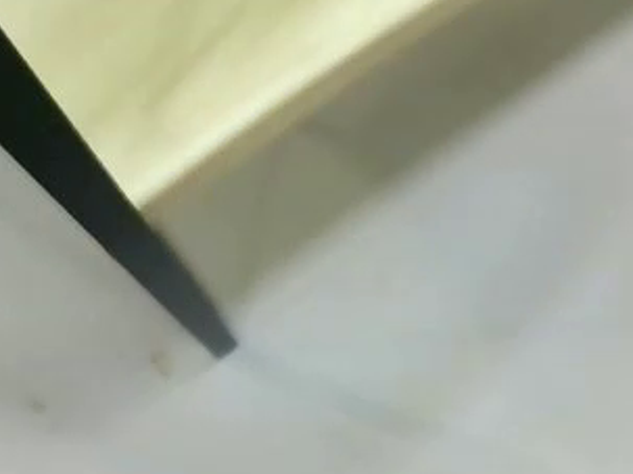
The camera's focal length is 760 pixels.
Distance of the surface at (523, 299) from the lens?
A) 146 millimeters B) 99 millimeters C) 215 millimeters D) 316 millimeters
D
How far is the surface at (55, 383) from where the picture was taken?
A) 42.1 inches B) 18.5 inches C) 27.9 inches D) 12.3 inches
D
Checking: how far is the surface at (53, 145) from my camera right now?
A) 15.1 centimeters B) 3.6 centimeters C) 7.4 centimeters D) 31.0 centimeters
A
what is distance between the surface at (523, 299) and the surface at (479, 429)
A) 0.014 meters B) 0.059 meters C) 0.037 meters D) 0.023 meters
B
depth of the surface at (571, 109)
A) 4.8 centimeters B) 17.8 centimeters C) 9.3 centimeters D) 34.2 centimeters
D
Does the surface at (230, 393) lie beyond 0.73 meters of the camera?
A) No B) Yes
A
